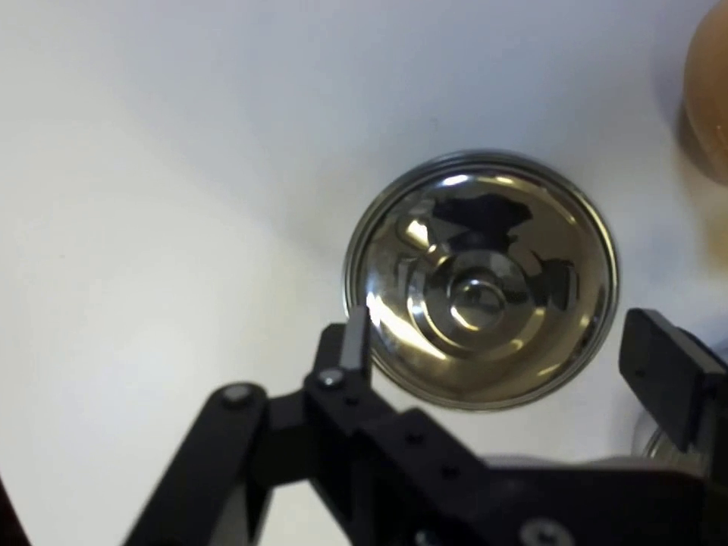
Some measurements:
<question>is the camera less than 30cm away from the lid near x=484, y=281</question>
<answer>Yes.</answer>
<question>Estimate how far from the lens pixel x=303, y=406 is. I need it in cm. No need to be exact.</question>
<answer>About 12cm.</answer>
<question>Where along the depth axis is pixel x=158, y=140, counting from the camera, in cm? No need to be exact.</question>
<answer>About 20cm.</answer>
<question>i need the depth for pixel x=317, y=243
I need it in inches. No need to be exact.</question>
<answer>About 8in.</answer>
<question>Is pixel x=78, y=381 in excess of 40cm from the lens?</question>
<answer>No.</answer>
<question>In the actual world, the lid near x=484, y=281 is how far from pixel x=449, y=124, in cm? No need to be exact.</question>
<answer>About 5cm.</answer>
